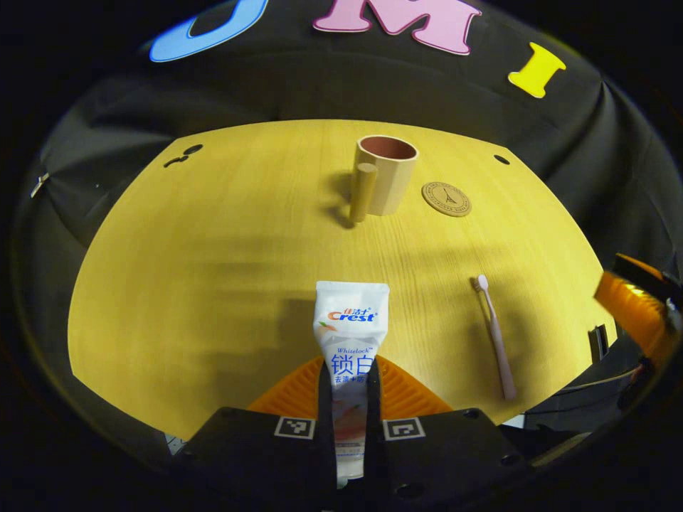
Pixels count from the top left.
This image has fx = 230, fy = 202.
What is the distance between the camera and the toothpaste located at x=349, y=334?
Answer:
It's about 12.7 cm away.
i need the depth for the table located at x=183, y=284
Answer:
Maybe 24.0 cm.
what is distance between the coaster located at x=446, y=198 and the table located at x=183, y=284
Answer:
Looks like 44.4 cm.
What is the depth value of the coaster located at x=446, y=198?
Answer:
The camera is 37.1 cm from the coaster located at x=446, y=198.
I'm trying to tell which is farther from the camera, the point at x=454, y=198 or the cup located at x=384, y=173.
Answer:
The point at x=454, y=198, it's more distant.
